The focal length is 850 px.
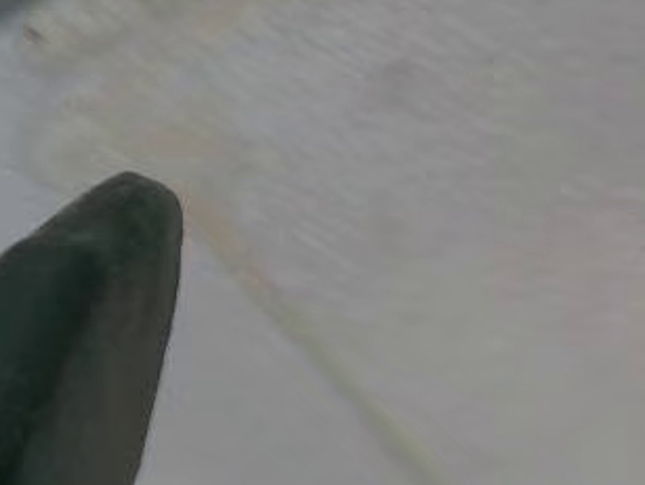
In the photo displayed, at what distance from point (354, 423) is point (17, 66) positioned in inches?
5.12

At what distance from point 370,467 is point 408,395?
0.122ft

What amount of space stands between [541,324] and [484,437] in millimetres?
48

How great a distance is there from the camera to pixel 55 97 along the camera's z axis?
187 millimetres

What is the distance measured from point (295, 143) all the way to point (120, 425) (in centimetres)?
11.0

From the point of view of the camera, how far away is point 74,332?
0.069 m

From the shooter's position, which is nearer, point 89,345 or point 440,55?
point 89,345

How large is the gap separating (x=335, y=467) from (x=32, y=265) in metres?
0.199

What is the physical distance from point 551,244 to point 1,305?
0.137m

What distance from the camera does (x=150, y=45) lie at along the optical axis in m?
0.173

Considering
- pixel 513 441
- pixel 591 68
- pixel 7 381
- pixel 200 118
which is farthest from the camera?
pixel 513 441

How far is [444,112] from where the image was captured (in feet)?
0.553

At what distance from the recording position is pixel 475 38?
156mm

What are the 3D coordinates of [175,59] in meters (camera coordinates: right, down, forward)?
(-0.030, -0.038, 0.174)

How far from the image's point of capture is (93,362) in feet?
0.234

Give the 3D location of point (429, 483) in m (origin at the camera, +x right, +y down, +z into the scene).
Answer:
(0.031, 0.070, 0.255)

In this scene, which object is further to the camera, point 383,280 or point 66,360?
point 383,280

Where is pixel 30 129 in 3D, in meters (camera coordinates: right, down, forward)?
(-0.066, -0.026, 0.195)

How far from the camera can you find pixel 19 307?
70 millimetres

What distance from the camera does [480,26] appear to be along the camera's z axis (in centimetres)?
15.4

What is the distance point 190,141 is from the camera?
0.616 feet

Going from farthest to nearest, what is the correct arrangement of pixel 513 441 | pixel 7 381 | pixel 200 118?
1. pixel 513 441
2. pixel 200 118
3. pixel 7 381
